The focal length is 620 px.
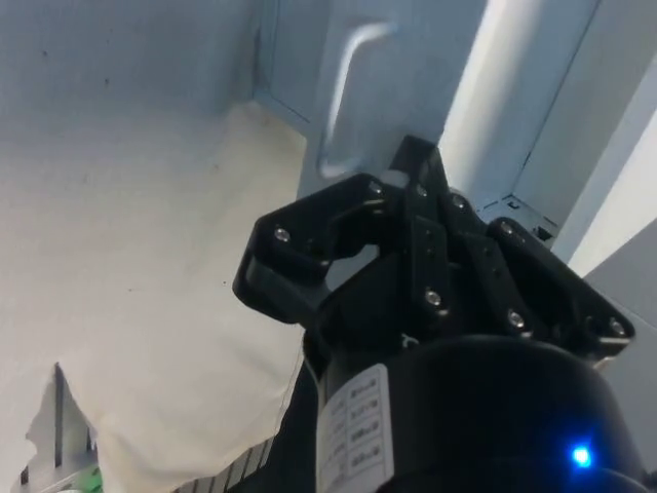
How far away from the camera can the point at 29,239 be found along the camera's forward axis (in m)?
0.535

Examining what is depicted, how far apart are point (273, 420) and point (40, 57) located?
2.701 feet

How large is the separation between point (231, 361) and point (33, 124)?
500mm

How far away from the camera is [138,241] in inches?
24.65

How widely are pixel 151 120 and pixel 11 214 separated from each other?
13.8cm

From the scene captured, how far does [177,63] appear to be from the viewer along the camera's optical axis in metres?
0.533

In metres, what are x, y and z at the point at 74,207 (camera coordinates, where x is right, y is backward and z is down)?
(-0.223, -0.548, -0.043)

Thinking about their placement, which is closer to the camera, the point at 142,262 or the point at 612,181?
the point at 612,181

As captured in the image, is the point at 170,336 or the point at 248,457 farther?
the point at 248,457

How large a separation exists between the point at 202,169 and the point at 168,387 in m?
0.338

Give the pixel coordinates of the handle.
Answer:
(344, 93)

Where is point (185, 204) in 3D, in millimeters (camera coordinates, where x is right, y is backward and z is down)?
(-149, -641, -54)

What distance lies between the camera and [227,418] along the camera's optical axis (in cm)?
99.8

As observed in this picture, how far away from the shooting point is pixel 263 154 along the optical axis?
2.225 ft

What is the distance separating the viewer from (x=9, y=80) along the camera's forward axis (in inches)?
17.47

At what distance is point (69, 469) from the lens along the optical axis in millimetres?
770

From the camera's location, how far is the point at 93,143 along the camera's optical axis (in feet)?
1.715

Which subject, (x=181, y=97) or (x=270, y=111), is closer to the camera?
(x=181, y=97)
